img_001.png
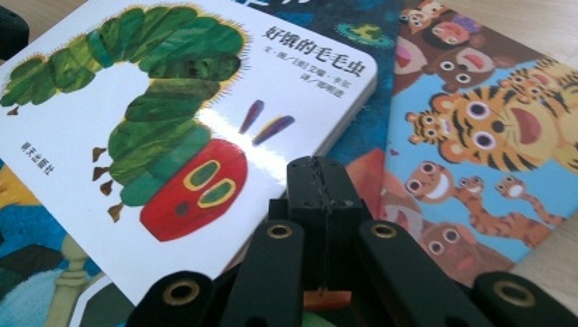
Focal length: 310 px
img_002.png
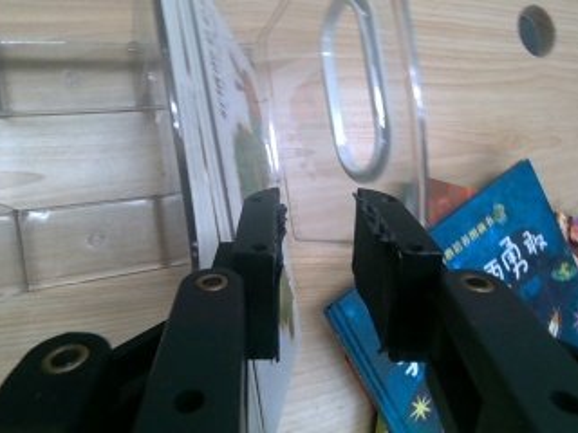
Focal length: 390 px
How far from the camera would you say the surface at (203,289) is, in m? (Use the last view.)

0.072 m

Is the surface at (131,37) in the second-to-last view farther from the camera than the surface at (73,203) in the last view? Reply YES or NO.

NO

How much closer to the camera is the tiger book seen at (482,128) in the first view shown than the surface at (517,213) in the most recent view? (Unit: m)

0.192 m

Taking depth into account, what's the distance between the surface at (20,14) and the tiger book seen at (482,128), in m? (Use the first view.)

0.398 m

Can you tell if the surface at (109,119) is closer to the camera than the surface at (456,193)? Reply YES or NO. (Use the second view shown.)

YES

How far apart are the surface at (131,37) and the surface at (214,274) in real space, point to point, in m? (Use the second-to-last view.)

0.141 m

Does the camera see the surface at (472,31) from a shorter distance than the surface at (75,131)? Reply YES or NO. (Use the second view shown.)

NO

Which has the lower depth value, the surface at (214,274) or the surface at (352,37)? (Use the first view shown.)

the surface at (214,274)

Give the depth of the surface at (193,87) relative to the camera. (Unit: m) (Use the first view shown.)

0.125 m

